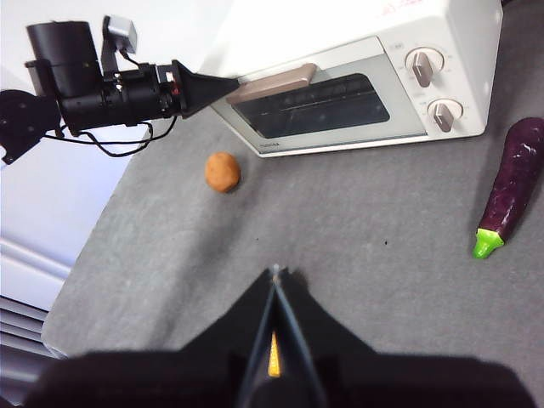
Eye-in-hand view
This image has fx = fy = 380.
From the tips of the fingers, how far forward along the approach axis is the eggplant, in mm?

Along the gripper's pointing direction, the eggplant lies ahead of the fingertips by 269 mm.

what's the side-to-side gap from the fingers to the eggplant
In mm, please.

Centering the tool tip on the eggplant calls for a sideways translation of 252 mm right.

